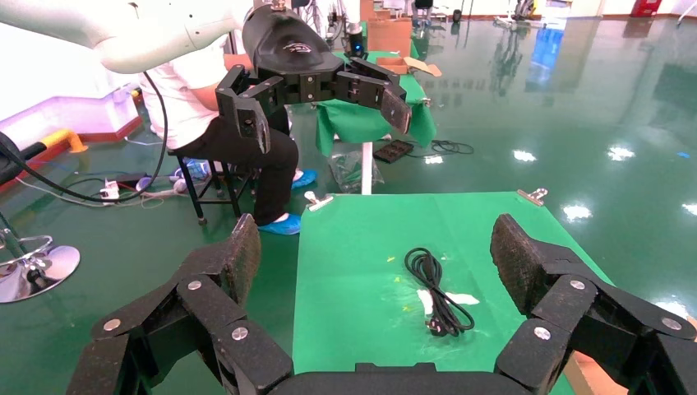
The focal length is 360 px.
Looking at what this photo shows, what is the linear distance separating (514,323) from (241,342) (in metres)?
0.614

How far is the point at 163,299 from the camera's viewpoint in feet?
0.311

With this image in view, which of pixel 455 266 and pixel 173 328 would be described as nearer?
pixel 173 328

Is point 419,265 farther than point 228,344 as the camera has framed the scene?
Yes

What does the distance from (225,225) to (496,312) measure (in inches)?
54.32

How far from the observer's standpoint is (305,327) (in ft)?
1.913

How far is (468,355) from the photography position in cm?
54.3

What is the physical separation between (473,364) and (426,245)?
0.878 feet

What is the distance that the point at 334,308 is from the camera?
2.020 feet

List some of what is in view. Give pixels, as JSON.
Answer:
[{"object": "coiled black power cord", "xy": [435, 290]}]

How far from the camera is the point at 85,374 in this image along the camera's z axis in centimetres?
7.2

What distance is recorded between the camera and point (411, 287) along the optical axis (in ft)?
2.141

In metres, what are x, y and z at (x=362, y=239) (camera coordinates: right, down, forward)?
(0.024, 0.080, 0.766)

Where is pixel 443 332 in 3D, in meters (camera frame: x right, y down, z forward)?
(0.148, 0.209, 0.573)

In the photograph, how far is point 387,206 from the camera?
2.849 ft

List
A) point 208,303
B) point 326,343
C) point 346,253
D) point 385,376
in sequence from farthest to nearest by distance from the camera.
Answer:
point 346,253
point 326,343
point 208,303
point 385,376

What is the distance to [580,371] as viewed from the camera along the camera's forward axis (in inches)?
20.24

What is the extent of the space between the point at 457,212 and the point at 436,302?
28.9cm
